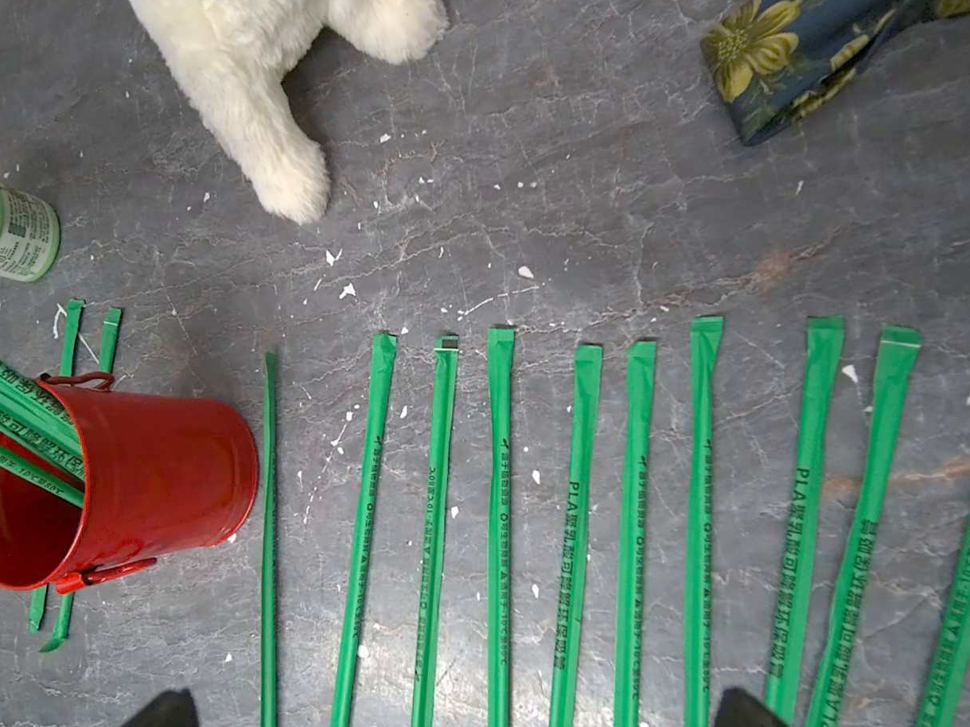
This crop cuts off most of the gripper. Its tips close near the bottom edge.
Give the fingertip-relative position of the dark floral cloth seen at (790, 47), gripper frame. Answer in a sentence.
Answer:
The gripper-frame move from the fingertips to the dark floral cloth seen at (790, 47) is 14.4 centimetres right, 11.7 centimetres up and 22.0 centimetres forward.
